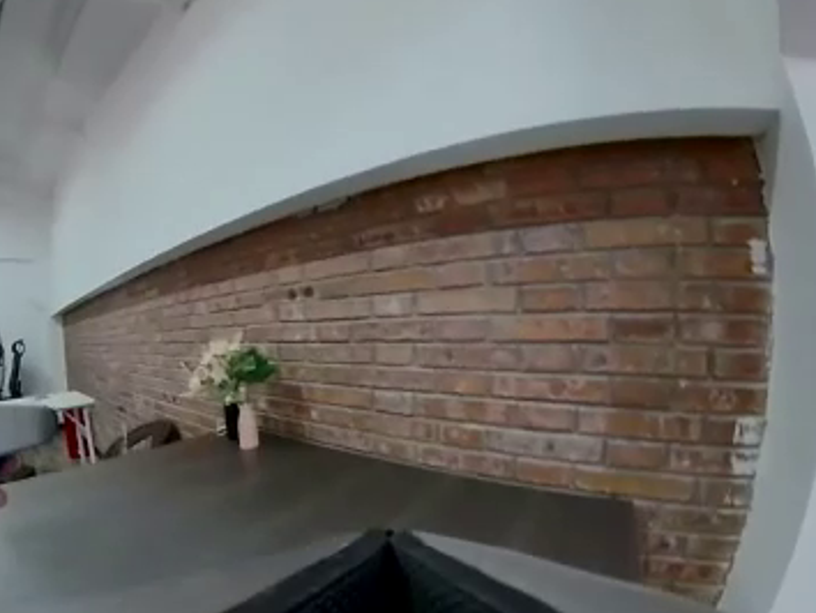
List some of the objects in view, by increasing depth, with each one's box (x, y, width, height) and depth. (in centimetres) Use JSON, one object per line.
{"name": "white flower bouquet", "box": [187, 332, 92, 74], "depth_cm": 88.9}
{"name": "pink vase", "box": [237, 403, 23, 46], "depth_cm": 96.0}

